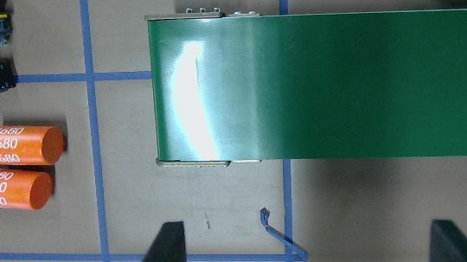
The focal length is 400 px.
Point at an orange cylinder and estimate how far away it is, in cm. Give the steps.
Location: (26, 144)
Opposite edges: (31, 126), (31, 164)
Apparent size = 164 - 126 = 38 px
True size ≈ 4.5 cm
Distance from the camera = focal length × true size / apparent size = 400 × 4.5 / 38 = 47.4 cm
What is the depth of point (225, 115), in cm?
41.9
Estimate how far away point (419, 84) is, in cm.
40.5
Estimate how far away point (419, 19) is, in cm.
39.7
